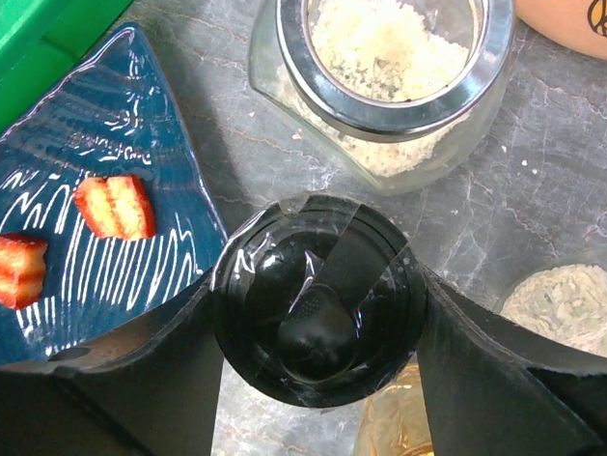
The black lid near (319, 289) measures 6 centimetres across.
